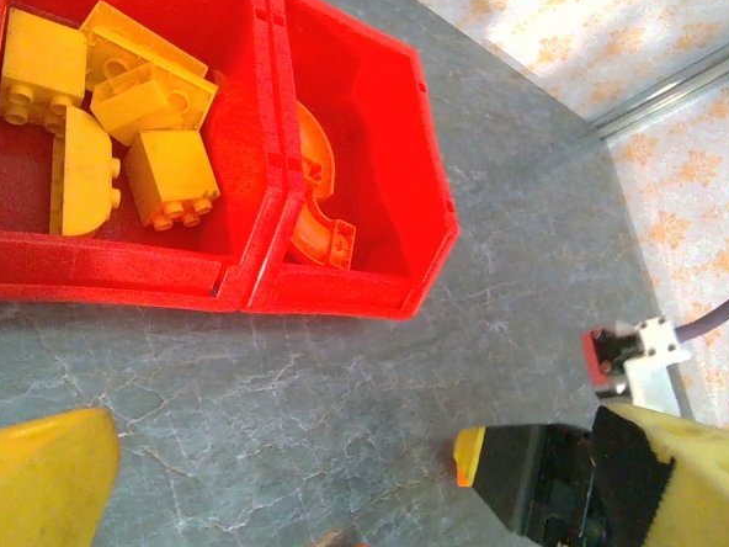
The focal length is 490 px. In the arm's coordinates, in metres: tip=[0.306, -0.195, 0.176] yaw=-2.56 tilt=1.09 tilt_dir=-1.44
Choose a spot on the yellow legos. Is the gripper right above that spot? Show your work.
Yellow legos: at (117, 116)
Where the gripper would land: (112, 470)
Gap right in the image ≈ -0.039 m
Gap up in the image ≈ 0.146 m
Image right, in the arm's axes = (cos(yaw), sin(yaw)) = (cos(-2.56), sin(-2.56)) = (-0.836, -0.549)
Image up, in the arm's axes = (-sin(yaw), cos(yaw)) = (0.549, -0.836)
Move = gap right × image right + gap up × image up = -0.039 × (-0.836, -0.549) + 0.146 × (0.549, -0.836) = (0.113, -0.101) m
Target = tip + move = (0.306, -0.195) + (0.113, -0.101) = (0.419, -0.296) m
Distance to move = √(0.113² + (-0.101)²) = 0.152 m
Lined up (within 0.02 m)? 0.152 ≥ 0.02, so no
